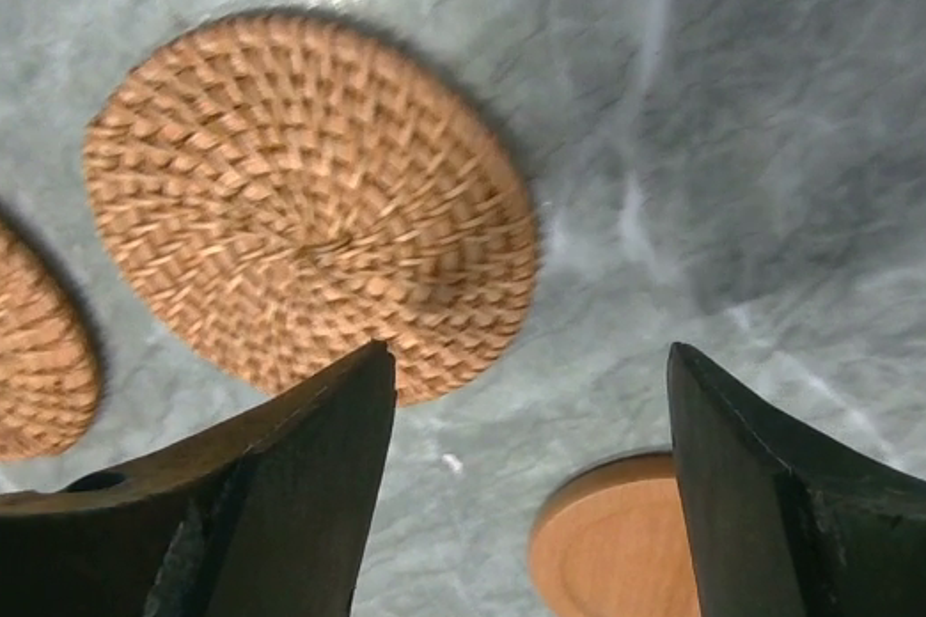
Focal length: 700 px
Input: the depth at the tan coaster at (302, 201)?
Output: 5.8 inches.
Input: how wide would u say the tan coaster at (302, 201) is
Output: 3.8 inches.
Input: Depth of the woven coaster at (34, 360) from the viewer?
Output: 7.2 inches.
